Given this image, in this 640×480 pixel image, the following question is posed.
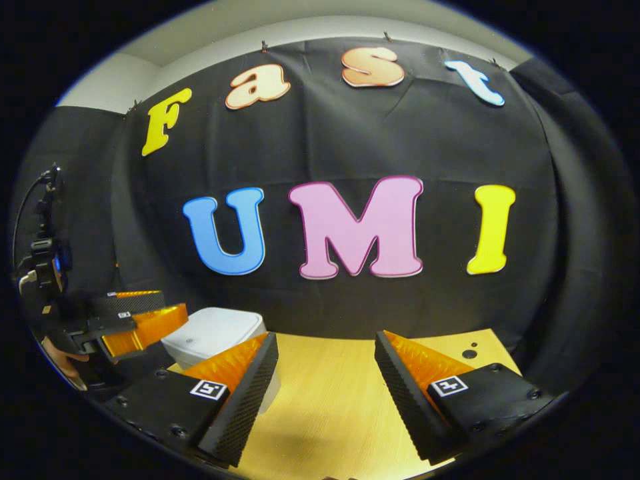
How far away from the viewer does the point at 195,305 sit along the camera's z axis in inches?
29.78

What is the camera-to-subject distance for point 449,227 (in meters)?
0.50

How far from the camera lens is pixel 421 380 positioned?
74 millimetres

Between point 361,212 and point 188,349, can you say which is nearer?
point 188,349

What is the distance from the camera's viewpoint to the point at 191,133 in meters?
0.57

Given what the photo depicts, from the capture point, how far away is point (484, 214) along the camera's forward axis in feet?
1.49

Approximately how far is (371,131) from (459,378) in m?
0.57

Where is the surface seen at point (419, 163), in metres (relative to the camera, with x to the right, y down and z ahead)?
(0.253, -0.221, 0.467)

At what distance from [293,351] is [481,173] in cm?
87.8

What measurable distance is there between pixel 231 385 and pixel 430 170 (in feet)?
1.91

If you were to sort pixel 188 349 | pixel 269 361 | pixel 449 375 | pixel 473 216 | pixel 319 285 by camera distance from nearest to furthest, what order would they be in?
pixel 449 375 → pixel 269 361 → pixel 188 349 → pixel 473 216 → pixel 319 285

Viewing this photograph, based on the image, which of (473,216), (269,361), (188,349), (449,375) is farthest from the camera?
(473,216)

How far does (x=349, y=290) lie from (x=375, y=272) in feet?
0.34

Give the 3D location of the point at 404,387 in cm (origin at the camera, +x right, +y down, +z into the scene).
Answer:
(4.2, 8.1, 7.4)

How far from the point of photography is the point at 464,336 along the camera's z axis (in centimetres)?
60.4

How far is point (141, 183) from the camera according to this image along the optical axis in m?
0.55

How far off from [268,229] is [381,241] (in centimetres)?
32.2

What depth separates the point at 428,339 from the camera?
0.63 metres

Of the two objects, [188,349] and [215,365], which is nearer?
[215,365]

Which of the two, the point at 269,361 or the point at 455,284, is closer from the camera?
the point at 269,361

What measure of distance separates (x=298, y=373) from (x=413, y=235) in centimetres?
58.1

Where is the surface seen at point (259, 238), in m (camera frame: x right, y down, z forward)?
(-0.179, -0.006, 0.615)

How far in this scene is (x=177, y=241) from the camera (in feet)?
2.20
